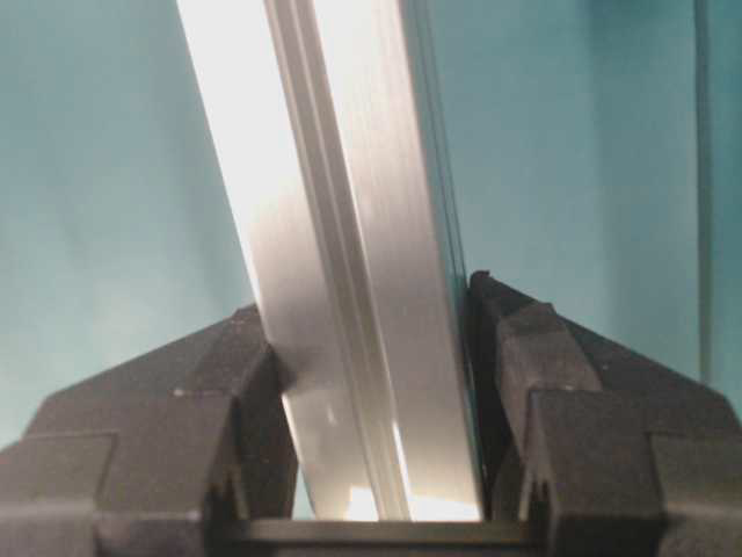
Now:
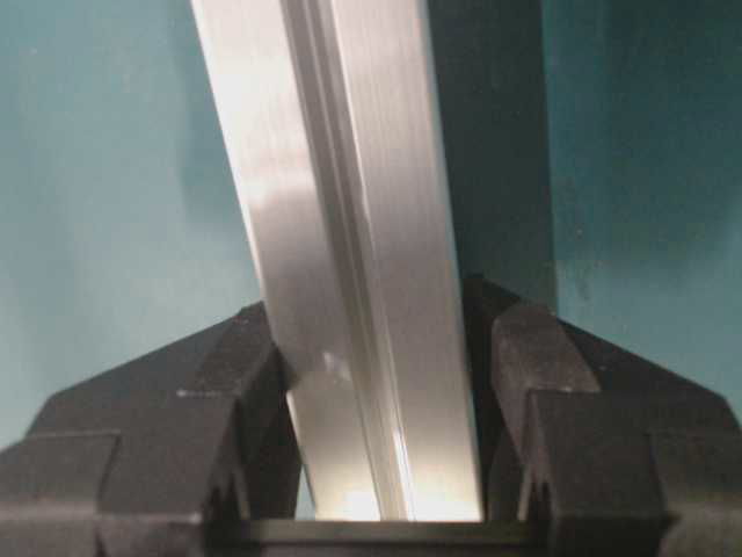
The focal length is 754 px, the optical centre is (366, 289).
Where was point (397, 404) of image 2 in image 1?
moved
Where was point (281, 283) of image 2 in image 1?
moved
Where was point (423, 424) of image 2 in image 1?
moved
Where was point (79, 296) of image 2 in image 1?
[193, 149]
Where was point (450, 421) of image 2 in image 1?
moved
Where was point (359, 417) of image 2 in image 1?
moved
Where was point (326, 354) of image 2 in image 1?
moved
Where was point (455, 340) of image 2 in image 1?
moved
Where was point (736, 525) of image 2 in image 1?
on the gripper
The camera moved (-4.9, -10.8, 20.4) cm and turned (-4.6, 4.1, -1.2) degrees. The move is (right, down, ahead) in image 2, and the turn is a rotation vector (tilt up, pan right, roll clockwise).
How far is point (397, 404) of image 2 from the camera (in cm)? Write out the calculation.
In image 1: it moved, so can't triangulate
Estimated depth ≈ 12.3 cm
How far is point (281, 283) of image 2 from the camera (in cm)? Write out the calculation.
In image 1: it moved, so can't triangulate
Estimated depth ≈ 11.6 cm
